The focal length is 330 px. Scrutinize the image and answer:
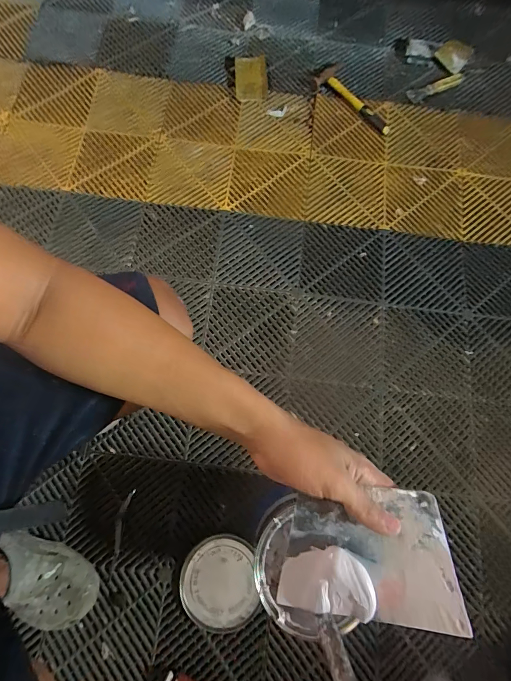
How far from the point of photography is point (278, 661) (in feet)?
1.975

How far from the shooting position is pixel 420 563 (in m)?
0.274

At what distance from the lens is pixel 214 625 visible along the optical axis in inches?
23.75

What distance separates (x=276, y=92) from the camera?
92.6cm

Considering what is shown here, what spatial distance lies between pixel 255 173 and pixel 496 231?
0.630 metres

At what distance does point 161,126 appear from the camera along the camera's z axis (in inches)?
34.66

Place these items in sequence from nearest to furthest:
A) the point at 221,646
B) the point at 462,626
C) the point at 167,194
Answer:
the point at 462,626 → the point at 221,646 → the point at 167,194

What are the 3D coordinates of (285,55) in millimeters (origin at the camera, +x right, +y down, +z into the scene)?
(85, -818, 956)

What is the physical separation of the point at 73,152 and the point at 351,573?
1.052 m

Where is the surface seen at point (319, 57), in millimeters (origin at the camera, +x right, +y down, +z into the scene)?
(182, -810, 951)

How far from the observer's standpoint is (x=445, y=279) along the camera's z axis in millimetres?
804

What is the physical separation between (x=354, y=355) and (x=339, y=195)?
417 millimetres

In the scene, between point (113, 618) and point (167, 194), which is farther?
point (167, 194)

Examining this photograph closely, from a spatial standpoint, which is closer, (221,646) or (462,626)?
(462,626)

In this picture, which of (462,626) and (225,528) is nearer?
(462,626)

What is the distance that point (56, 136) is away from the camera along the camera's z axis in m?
0.869

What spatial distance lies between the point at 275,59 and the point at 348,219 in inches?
21.08

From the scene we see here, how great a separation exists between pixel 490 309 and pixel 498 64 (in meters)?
0.719

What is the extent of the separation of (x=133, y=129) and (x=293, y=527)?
3.296 feet

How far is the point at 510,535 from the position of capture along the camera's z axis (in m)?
0.659

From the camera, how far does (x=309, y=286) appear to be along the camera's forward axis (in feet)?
2.570

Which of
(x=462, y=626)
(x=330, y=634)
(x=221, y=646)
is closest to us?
(x=462, y=626)

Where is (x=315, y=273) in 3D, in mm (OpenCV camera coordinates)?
(144, -161, 798)
